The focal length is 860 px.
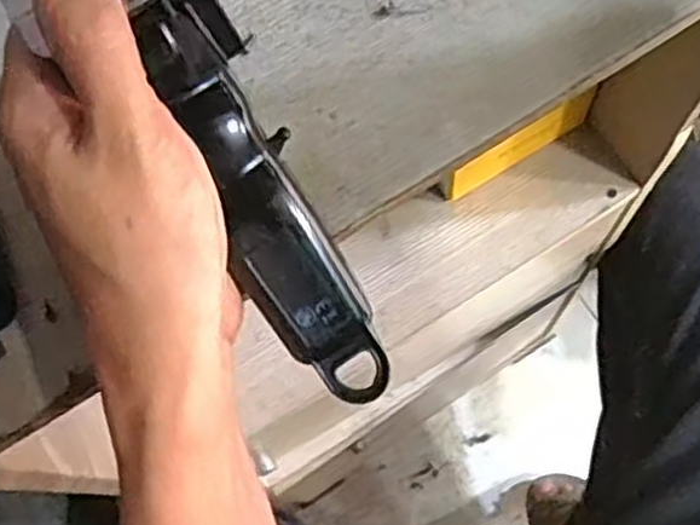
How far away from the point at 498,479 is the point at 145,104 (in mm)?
999

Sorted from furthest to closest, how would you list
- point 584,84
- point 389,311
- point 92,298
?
1. point 389,311
2. point 584,84
3. point 92,298

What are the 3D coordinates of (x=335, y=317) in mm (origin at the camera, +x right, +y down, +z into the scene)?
(-5, 20, 310)

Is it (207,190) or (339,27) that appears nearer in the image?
(207,190)

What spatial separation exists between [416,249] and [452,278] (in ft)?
0.108

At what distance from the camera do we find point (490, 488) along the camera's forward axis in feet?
3.801

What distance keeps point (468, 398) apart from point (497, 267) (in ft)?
2.082

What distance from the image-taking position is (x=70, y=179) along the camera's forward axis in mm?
255

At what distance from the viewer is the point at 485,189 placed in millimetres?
615

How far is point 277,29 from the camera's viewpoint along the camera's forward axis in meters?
0.353

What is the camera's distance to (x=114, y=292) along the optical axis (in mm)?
265

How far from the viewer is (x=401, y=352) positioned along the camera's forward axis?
81.7 centimetres

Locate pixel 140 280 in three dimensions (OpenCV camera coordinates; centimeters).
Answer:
(-6.2, 0.5, 26.3)

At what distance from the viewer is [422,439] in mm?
1179

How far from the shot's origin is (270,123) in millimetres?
340

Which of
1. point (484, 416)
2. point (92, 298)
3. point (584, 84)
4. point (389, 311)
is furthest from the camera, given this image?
point (484, 416)

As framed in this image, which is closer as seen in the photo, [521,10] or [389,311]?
[521,10]

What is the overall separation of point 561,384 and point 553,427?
0.064m

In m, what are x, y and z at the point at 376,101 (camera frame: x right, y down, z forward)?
(0.011, -0.064, 0.341)

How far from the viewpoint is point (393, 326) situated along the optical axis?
586mm

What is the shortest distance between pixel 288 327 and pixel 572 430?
37.12 inches

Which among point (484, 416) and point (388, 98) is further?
point (484, 416)

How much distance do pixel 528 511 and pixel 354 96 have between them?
0.870 meters
